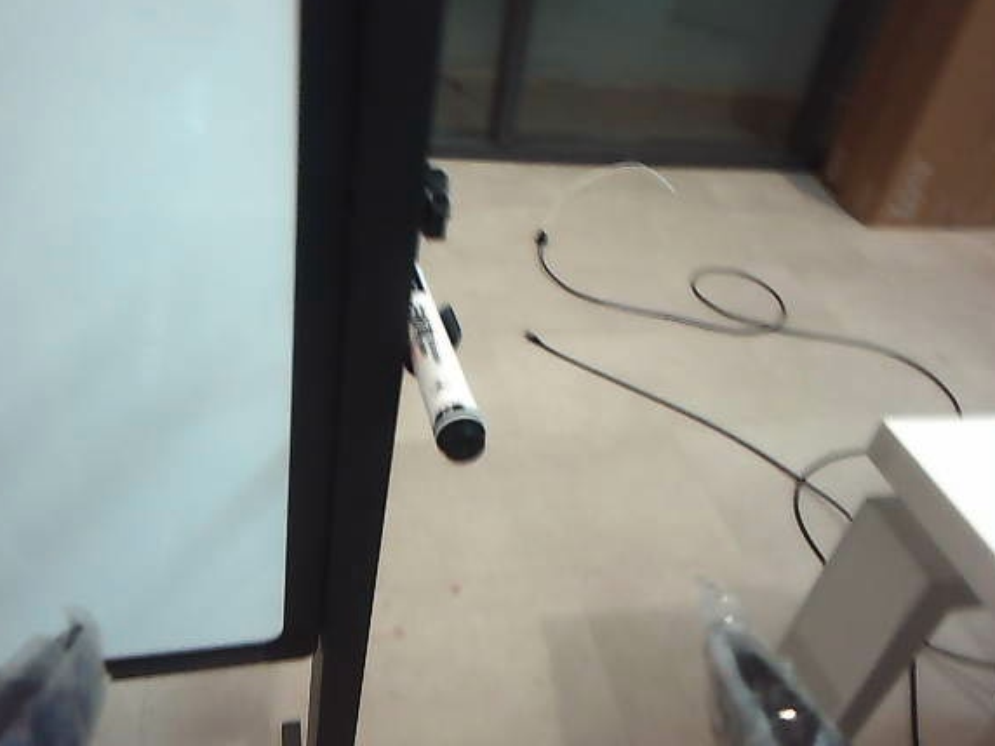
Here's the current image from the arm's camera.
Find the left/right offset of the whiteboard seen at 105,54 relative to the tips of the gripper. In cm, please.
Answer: Something like 8.8 centimetres left.
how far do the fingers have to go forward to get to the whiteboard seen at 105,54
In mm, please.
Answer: Approximately 145 millimetres.
